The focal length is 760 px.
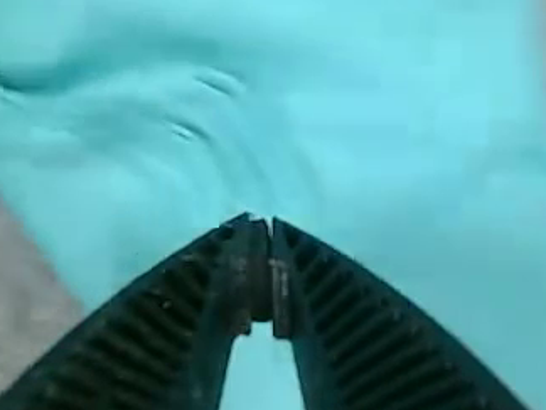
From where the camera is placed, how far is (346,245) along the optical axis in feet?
0.701

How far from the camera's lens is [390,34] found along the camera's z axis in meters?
0.184

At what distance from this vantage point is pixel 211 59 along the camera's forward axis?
18.7 centimetres

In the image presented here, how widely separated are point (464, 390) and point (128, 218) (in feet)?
0.433

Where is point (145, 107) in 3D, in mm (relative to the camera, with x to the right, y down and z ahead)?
(-32, -25, 193)

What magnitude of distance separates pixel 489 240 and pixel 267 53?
83 mm

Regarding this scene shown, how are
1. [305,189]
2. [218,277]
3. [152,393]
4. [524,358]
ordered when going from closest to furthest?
[152,393]
[218,277]
[305,189]
[524,358]

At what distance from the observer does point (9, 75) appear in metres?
0.188

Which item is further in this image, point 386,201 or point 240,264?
point 386,201

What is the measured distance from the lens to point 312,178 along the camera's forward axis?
0.668ft

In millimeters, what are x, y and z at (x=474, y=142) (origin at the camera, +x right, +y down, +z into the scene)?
(53, -16, 199)

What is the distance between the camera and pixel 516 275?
0.219 meters

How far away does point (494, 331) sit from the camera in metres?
0.229

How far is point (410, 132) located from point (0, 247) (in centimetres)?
11.4

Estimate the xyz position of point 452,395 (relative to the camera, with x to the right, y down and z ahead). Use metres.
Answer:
(0.022, 0.023, 0.094)

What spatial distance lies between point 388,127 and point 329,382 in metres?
0.109

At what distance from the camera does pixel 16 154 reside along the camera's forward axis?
0.655 ft

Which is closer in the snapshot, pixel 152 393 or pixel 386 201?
pixel 152 393

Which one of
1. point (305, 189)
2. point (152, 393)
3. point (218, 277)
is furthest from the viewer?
point (305, 189)

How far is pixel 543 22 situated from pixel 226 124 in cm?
8.3

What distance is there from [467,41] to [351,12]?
30mm

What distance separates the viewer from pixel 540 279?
0.722 feet
